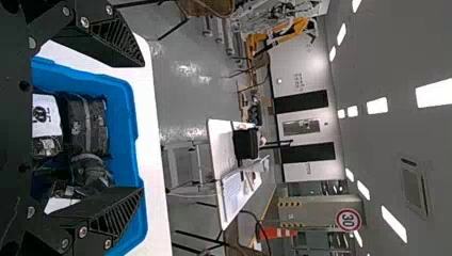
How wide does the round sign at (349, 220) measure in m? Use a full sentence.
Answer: Width-wise, the round sign at (349, 220) comes in at 0.4 meters.
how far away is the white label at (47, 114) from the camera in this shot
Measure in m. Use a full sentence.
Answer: The depth of the white label at (47, 114) is 0.3 meters.
